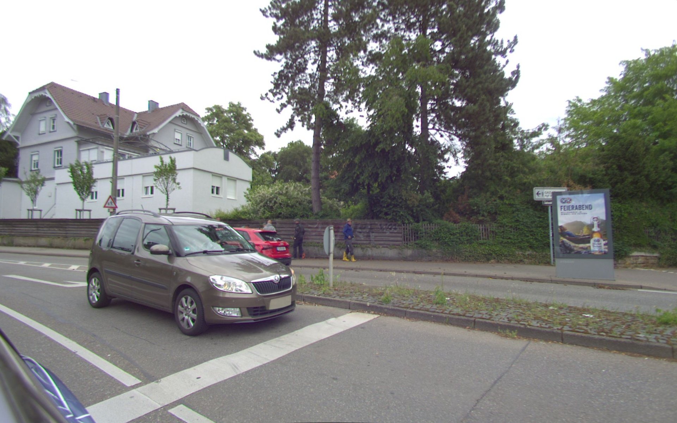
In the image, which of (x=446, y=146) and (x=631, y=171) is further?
(x=446, y=146)

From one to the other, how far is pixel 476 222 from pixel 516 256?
6.92ft

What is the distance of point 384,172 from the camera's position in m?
14.6

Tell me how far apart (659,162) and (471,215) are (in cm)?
765

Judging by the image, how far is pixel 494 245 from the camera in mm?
14899

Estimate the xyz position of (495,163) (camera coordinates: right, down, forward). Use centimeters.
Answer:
(677, -190, 1465)

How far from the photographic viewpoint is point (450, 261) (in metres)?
14.9

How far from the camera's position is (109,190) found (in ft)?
91.8

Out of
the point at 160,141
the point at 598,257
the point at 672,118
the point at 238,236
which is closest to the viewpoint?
the point at 238,236

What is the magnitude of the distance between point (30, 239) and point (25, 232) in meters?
0.84

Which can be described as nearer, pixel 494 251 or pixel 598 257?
pixel 598 257

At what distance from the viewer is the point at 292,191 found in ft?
59.2

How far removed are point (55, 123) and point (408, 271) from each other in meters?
38.4

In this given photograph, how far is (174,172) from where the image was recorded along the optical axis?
21.1m

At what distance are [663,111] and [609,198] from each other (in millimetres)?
11589

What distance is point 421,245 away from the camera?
1507cm

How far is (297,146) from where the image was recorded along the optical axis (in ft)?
251

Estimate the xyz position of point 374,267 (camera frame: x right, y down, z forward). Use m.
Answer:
(1.56, 2.07, 13.20)

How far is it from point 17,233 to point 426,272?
90.8 ft

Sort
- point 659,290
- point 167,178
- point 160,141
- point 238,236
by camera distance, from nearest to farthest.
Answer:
point 238,236
point 659,290
point 167,178
point 160,141

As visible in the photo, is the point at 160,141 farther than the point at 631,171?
Yes

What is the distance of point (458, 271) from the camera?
453 inches

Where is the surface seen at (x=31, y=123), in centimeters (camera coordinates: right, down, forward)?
(-3020, -846, 3519)
